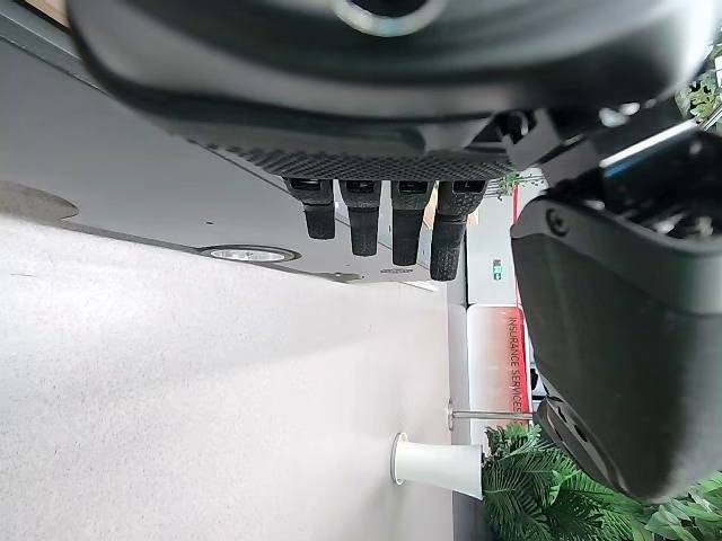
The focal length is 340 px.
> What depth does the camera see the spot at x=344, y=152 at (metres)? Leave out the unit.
0.07
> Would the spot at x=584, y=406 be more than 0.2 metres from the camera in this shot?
no
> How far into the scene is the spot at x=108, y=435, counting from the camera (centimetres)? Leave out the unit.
53
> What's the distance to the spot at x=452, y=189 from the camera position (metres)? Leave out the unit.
0.12
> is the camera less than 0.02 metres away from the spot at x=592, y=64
no
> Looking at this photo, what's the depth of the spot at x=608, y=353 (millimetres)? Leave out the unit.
63
